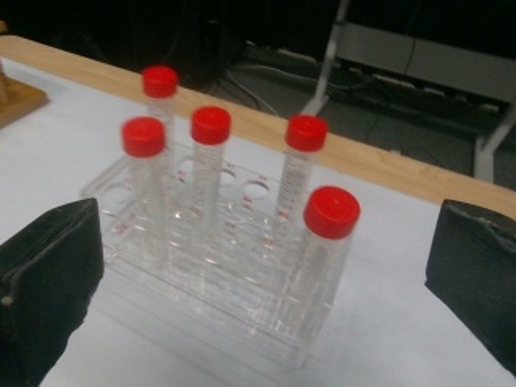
- I want the one farther from the camera, the red-capped test tube at pixel (210, 118) or the red cap at pixel (332, 208). Tell me briefly.
- Farther: the red-capped test tube
- Could a parallel gripper set to 8 millimeters close around the red cap at pixel (332, 208)? True or false?
- False
